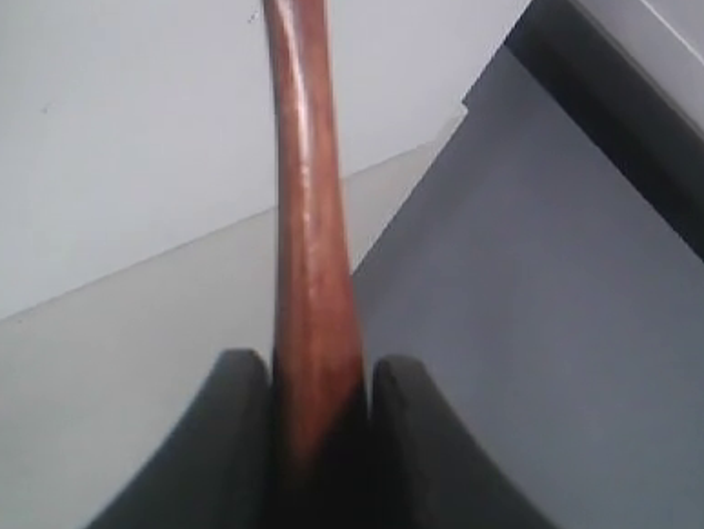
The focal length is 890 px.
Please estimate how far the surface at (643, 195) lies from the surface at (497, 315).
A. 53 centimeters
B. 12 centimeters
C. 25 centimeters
C

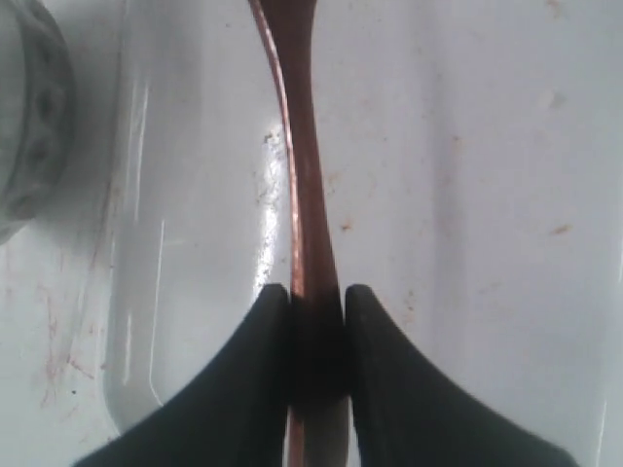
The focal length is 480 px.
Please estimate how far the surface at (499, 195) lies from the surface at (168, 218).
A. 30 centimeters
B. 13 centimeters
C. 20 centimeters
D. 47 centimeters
B

